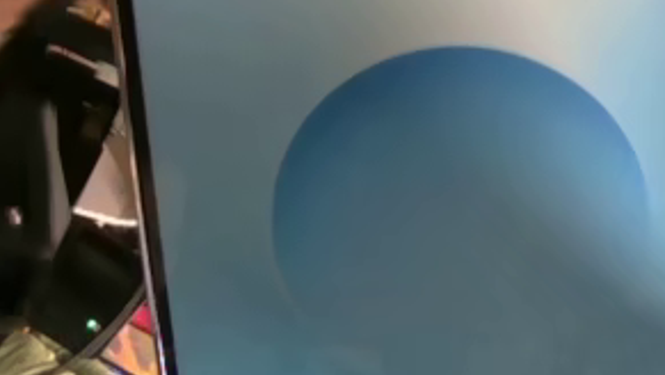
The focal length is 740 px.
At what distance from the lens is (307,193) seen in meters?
0.083

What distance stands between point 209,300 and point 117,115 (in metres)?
0.358

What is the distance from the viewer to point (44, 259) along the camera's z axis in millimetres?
361

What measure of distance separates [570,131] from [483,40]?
0.014 m

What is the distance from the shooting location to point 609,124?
75 millimetres

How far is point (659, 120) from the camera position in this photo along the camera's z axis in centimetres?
7.4

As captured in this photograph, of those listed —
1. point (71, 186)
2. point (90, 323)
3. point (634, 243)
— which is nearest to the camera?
point (634, 243)

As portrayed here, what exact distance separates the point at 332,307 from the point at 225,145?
0.87 inches

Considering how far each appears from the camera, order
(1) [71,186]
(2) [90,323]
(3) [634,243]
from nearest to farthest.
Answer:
(3) [634,243]
(1) [71,186]
(2) [90,323]

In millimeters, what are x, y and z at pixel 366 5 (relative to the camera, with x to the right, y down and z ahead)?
(4, -19, 76)

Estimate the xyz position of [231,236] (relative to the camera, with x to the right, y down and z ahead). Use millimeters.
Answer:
(-11, 5, 87)

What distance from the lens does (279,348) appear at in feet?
0.297

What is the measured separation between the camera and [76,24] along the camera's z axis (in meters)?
0.409

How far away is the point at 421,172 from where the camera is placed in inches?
3.17

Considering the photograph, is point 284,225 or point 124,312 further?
point 124,312

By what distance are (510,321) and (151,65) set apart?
0.049 metres

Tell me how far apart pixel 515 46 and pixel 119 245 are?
42.7 centimetres

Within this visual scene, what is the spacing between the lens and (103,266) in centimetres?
46.3

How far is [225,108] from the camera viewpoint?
82 millimetres

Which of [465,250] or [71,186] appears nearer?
[465,250]

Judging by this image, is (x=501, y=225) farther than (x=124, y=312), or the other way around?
(x=124, y=312)

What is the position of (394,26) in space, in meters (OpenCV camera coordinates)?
(0.007, -0.017, 0.076)
